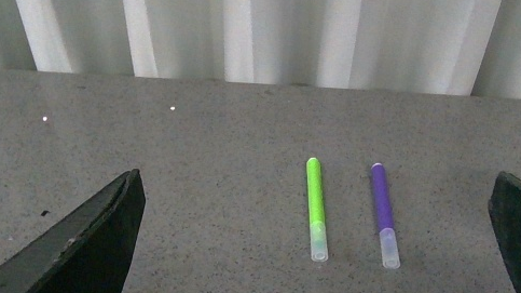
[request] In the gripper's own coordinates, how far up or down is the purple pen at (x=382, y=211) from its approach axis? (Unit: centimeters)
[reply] 25.6 cm down
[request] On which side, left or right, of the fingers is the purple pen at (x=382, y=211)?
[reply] right
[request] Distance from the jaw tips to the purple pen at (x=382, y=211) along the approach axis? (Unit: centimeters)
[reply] 25.2 cm
